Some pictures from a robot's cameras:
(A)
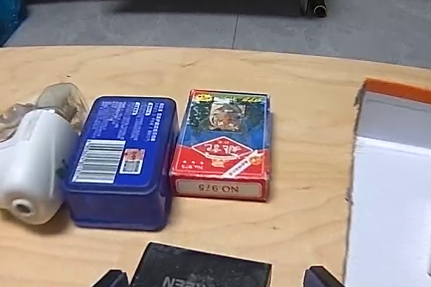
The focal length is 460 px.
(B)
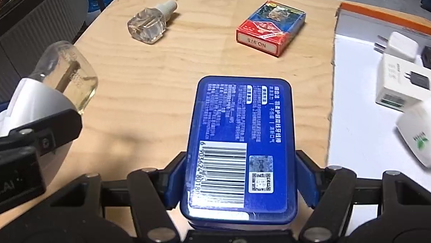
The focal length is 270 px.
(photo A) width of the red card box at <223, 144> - 6 centimetres
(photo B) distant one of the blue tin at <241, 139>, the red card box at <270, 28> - the red card box
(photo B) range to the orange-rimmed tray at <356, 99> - 26 centimetres
